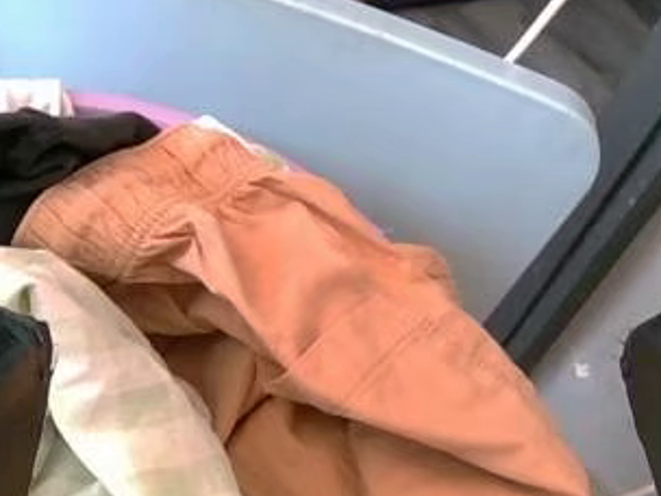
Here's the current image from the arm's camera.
### Depth to the orange garment located at (381,427), please. Round it.
25 cm

### Which of point (27,18) and point (401,259) is at the front, depth-wise?
point (401,259)

### I need the actual distance from the orange garment located at (381,427) to point (396,251), not the on-screen one. Round it.
7 cm

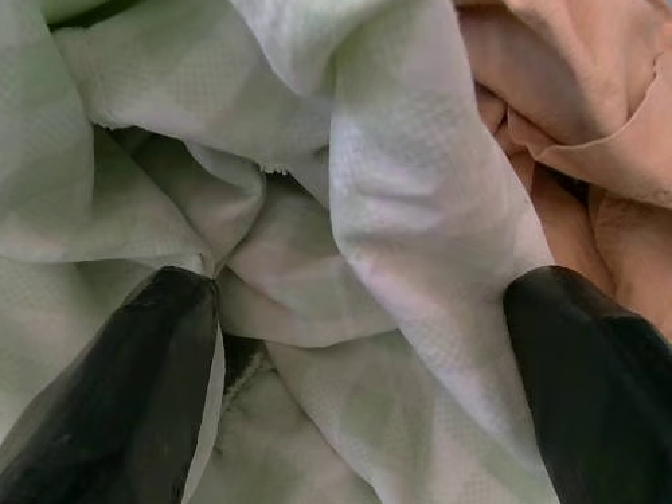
### Depth to point (376,450), please. Round it.
11 cm

### Which of point (366,454) and the checked cloth located at (332,155) is at the front, depth-wise?
the checked cloth located at (332,155)

### I need the actual distance from point (456,339) to the checked cloth located at (332,155), not the on-screen one. Round it.
4 cm

